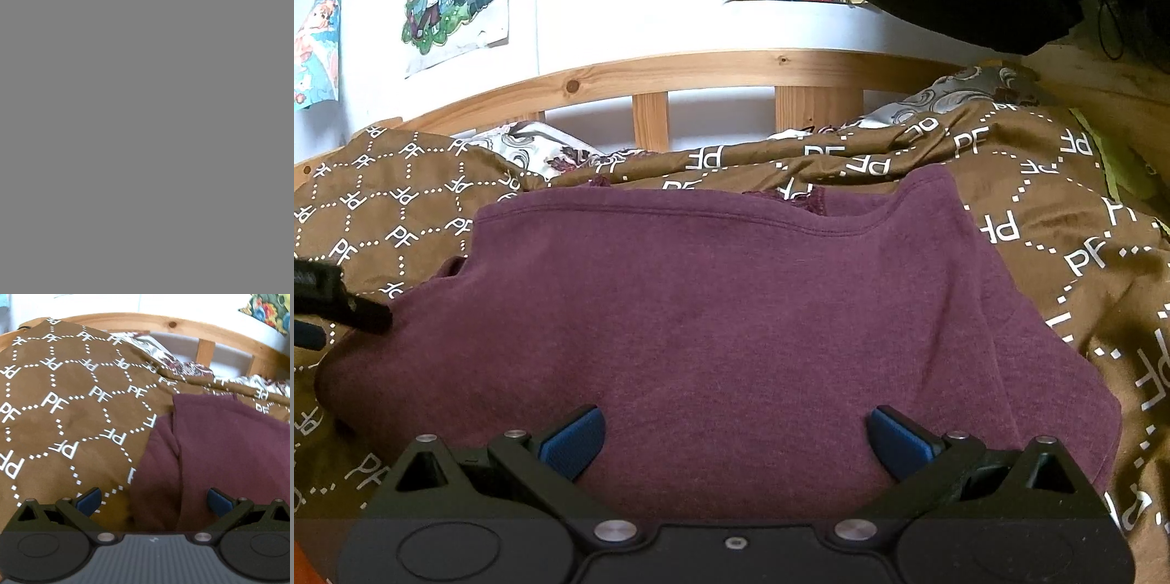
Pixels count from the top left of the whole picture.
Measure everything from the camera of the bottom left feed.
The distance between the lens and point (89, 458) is 0.189 meters.
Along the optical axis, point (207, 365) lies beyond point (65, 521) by 0.361 meters.
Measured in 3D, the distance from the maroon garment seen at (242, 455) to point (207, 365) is 0.341 meters.
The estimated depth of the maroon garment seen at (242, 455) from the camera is 0.196 meters.
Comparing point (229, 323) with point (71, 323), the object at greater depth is point (229, 323).
